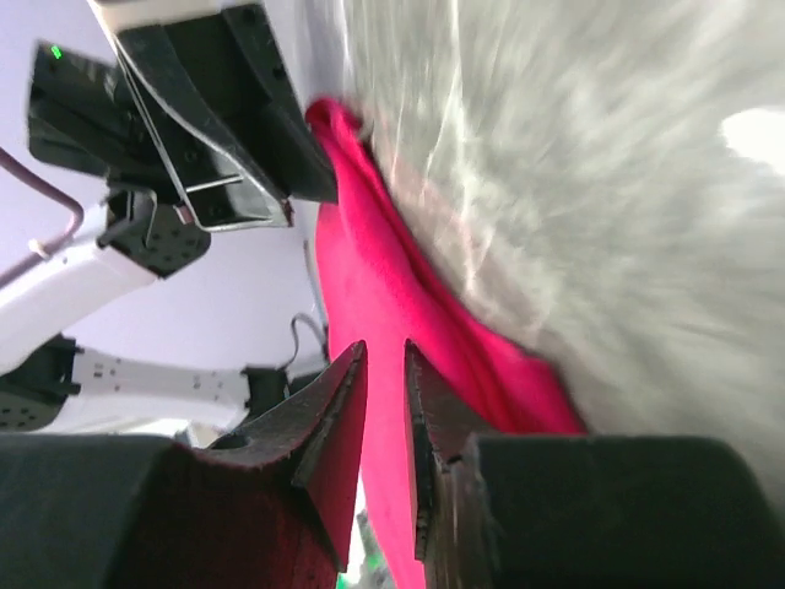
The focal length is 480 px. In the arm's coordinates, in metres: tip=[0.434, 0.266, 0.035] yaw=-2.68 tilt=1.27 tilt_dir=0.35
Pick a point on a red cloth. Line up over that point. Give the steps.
Red cloth: at (385, 297)
Going straight down, the gripper lands at: (445, 336)
Offset right in the picture ≈ -0.017 m
Offset up in the picture ≈ 0.007 m
Picture right, in the arm's axes = (cos(yaw), sin(yaw)) = (cos(-2.68), sin(-2.68)) = (-0.895, -0.445)
Picture up, in the arm's axes = (-sin(yaw), cos(yaw)) = (0.445, -0.895)
Move = offset right * picture right + offset up * picture up = -0.017 * (-0.895, -0.445) + 0.007 * (0.445, -0.895) = (0.018, 0.001) m
Target = tip + move = (0.434, 0.266) + (0.018, 0.001) = (0.452, 0.267) m
Distance to move = sqrt(0.018^2 + 0.001^2) = 0.018 m
Lined up before moving (within 0.02 m)? 0.018 < 0.02, so yes
